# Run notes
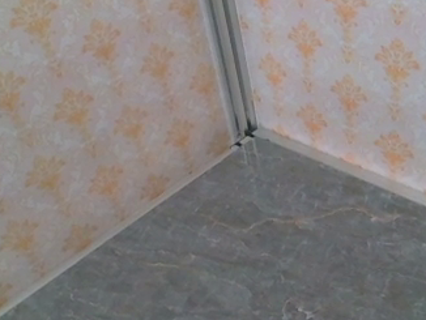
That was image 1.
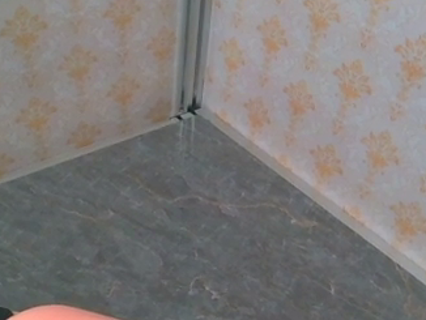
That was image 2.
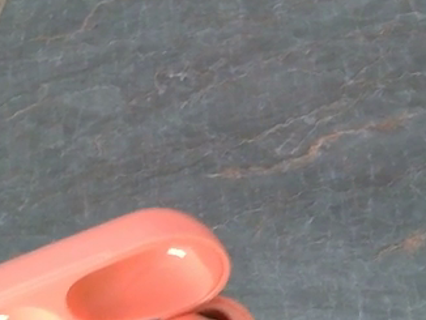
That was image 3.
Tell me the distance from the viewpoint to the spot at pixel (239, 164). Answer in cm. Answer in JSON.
{"estimate_cm": 46}
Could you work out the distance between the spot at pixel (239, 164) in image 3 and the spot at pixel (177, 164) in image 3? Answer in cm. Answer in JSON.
{"estimate_cm": 6}
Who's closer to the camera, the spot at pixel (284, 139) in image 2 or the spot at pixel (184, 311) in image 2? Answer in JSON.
{"estimate": "spot at pixel (184, 311) in image 2"}
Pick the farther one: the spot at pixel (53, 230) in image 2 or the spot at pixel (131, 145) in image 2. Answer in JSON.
{"estimate": "spot at pixel (131, 145) in image 2"}
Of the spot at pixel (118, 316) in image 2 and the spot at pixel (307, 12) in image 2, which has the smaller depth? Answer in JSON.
{"estimate": "spot at pixel (118, 316) in image 2"}
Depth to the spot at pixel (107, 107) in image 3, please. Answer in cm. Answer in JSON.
{"estimate_cm": 55}
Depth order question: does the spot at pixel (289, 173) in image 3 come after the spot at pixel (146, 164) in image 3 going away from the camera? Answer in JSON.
{"estimate": false}
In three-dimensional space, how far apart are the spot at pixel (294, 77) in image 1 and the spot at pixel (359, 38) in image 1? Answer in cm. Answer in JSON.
{"estimate_cm": 15}
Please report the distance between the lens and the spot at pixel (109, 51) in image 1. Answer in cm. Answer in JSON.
{"estimate_cm": 71}
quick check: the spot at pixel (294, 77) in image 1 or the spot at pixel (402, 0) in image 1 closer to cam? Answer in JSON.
{"estimate": "spot at pixel (402, 0) in image 1"}
